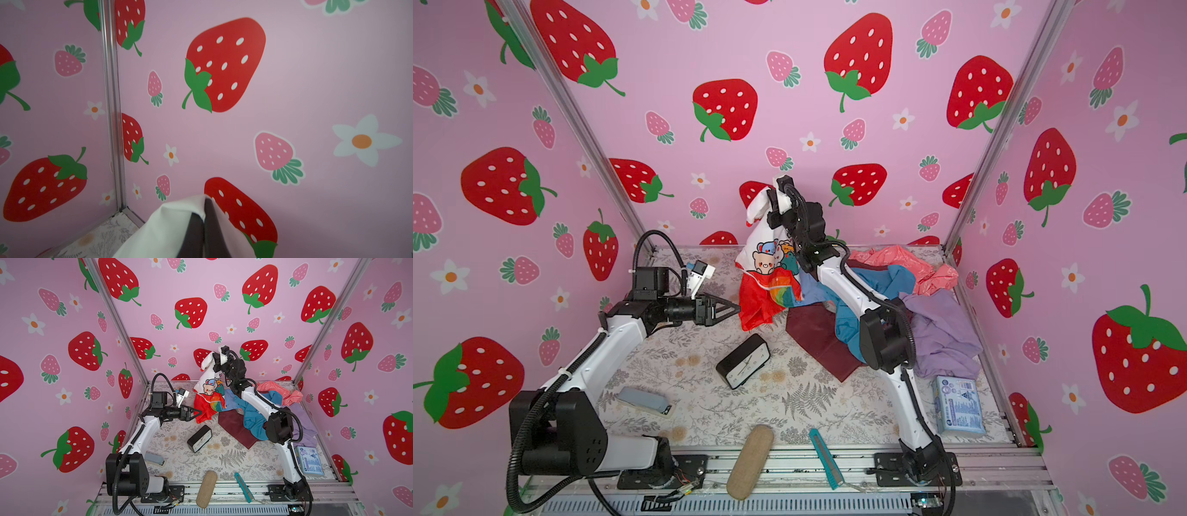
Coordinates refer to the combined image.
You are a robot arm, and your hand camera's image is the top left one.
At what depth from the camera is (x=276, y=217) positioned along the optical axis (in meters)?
0.274

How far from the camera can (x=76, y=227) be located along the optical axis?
51.2 centimetres

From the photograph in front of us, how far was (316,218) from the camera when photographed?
23.7 cm

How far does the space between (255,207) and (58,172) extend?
1.906 feet

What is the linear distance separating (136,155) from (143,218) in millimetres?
239

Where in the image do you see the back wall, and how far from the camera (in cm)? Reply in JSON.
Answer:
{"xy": [313, 89], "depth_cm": 21.8}

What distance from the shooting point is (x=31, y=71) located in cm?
37.7

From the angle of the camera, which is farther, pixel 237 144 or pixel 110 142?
pixel 110 142

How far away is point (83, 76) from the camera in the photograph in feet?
1.524

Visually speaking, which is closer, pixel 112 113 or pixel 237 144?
pixel 237 144

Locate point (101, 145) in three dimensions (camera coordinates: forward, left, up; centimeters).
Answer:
(53.7, 38.2, -6.9)

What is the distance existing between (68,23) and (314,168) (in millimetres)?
688

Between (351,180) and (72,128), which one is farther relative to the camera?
(72,128)

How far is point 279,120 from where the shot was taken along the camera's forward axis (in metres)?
0.251

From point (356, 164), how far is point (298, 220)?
126mm

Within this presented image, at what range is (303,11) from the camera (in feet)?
0.696

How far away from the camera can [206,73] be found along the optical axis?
0.320 m

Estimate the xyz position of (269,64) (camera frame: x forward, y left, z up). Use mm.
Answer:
(248, -112, 99)
